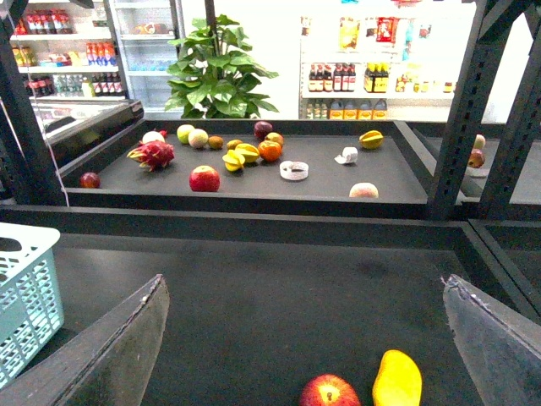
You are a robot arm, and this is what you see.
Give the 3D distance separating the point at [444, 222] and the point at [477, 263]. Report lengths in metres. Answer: That's roughly 0.126 metres.
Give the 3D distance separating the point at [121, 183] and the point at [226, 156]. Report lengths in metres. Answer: That's roughly 0.373 metres.
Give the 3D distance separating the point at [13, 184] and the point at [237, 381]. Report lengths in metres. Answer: That's roughly 0.782 metres.
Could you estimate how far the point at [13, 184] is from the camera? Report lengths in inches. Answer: The camera is 34.3 inches from the point at [13, 184].
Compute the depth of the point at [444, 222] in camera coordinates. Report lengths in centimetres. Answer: 79.0 centimetres or so.
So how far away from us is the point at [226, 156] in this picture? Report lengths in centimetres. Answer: The camera is 122.6 centimetres from the point at [226, 156].
